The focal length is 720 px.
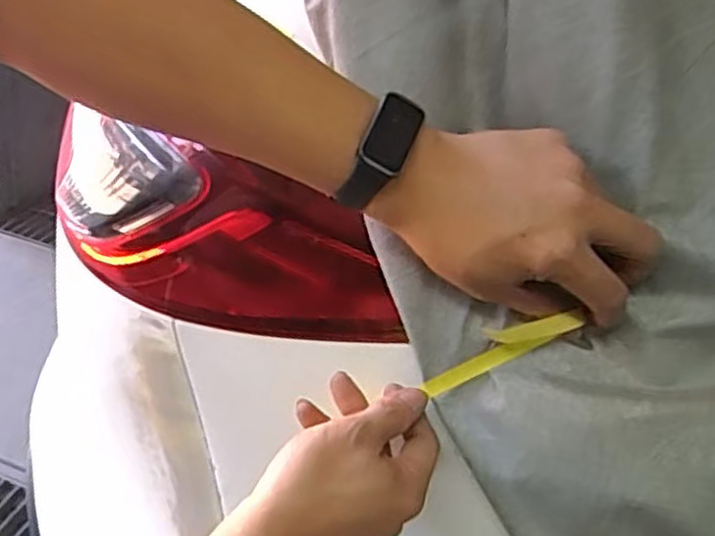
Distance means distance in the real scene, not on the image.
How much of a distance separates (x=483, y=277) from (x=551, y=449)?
0.353ft

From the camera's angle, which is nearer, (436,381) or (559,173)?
(559,173)

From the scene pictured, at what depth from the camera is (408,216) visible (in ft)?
1.254

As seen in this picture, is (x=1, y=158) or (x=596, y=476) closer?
(x=596, y=476)

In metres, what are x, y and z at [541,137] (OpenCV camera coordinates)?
(0.096, -0.068, 0.382)

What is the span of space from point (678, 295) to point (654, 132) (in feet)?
0.290

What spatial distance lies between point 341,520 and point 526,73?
259mm

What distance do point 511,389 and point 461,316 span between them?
5.1 centimetres

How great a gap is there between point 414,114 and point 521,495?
22.4 centimetres

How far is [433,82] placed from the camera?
1.348ft

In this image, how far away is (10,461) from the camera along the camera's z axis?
1.647 metres

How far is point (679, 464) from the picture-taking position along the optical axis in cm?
38.6

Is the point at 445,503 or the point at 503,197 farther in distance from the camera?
the point at 445,503

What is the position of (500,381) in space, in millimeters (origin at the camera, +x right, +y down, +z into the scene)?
(84, 67, 427)

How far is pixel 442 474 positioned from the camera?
47.4 cm

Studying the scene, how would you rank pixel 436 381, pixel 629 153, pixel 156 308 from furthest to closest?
pixel 156 308
pixel 436 381
pixel 629 153

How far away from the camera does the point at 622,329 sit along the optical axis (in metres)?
0.414

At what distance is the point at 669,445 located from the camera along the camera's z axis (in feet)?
1.272

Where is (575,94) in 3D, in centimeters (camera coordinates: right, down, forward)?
(11.5, -9.2, 39.2)

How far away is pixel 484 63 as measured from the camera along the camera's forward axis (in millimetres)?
417

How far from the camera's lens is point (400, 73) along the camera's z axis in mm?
410

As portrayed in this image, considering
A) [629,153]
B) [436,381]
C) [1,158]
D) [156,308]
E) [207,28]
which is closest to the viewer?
[207,28]

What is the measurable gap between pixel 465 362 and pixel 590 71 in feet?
0.577
